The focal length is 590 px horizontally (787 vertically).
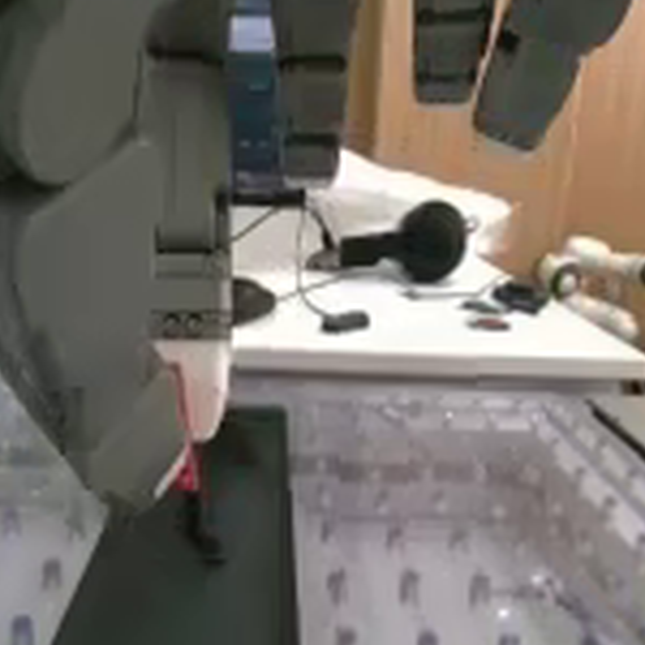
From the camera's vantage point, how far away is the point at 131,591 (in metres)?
0.18

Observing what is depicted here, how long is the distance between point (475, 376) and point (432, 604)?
0.49 meters

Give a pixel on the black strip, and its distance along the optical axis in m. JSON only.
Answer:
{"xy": [230, 591], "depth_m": 0.185}

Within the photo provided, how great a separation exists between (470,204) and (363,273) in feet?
0.81

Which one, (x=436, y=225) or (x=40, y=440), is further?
(x=436, y=225)

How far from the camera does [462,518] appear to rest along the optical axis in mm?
250

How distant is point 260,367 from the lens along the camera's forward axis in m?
0.65

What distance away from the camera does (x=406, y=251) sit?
95.8cm

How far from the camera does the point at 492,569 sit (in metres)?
0.22

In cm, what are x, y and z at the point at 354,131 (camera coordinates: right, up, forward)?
(14.0, 64.3, 263.8)

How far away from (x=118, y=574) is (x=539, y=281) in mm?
2545

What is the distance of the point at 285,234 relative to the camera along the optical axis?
1078mm

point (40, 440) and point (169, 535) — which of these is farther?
point (40, 440)

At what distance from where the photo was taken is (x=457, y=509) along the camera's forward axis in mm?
256

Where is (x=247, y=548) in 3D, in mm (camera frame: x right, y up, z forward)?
(-26, -59, 205)

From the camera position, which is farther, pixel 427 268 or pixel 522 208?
pixel 522 208

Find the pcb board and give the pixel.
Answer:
(187, 423)

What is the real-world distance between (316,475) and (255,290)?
0.48 meters

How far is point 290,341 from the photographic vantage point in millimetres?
673
